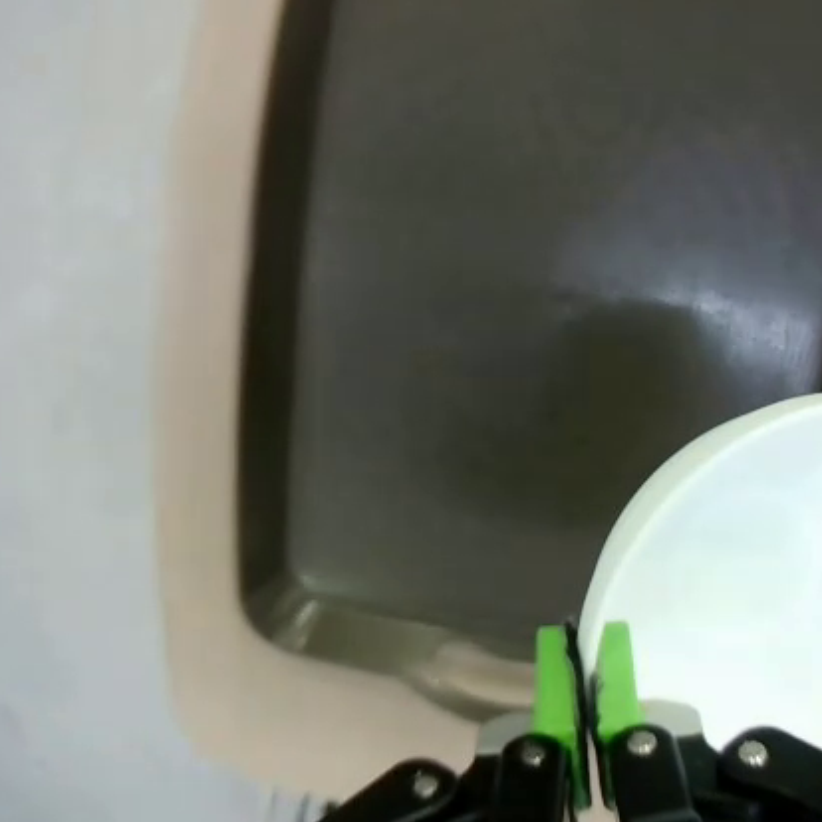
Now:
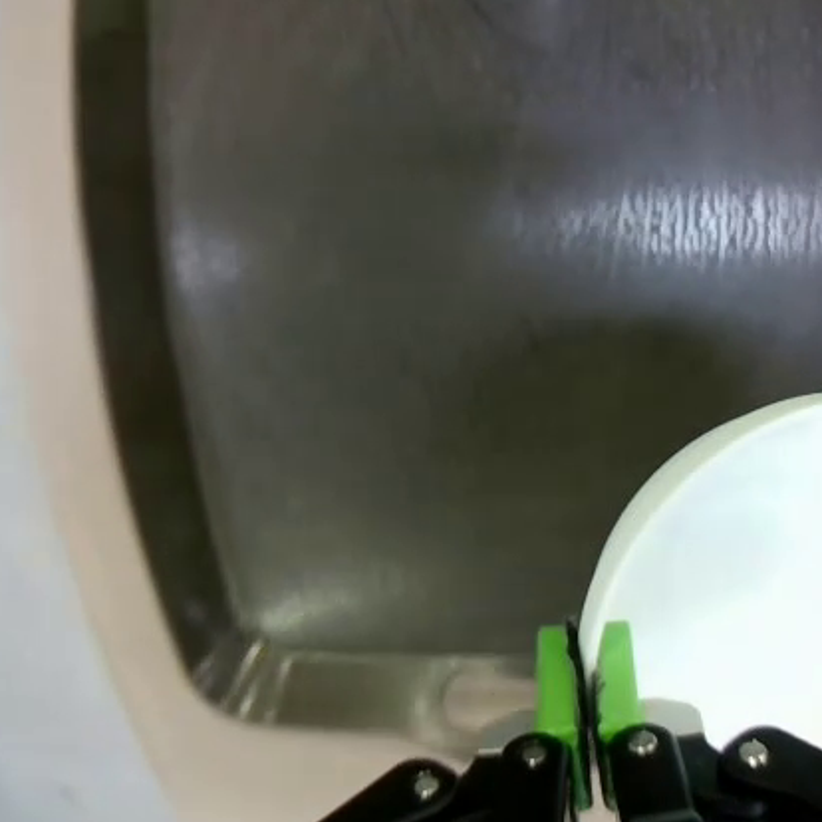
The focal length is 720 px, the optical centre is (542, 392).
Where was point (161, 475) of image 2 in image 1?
[266, 446]
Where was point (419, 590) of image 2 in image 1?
[432, 570]
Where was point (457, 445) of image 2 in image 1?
[483, 470]
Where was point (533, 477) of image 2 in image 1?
[531, 503]
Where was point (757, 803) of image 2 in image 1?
on the gripper
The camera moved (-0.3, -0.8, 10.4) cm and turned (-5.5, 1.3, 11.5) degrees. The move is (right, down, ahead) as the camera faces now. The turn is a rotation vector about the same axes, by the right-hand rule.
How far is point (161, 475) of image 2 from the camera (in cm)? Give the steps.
Match in image 1: (266, 446)
Lens distortion: too large to triangulate
Depth ≈ 23.3 cm
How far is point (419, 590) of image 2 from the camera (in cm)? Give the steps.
Match in image 1: (432, 570)
Lens distortion: small
With the camera's turn undone = (432, 570) rotated by (5.5, -1.3, -11.5) degrees = (448, 519)
Parallax in y = 519 - 590 = -71 px
Pixels from centre = 519 - 392 = 127 px
Depth = (focal length · move down - pixels from centre · move ahead) / parallax = (720 · (-0.8) - 127 · 10.4) / (-71) = (-576 - 1320.8) / (-71) = -1896.8 / (-71) = 26.7 cm
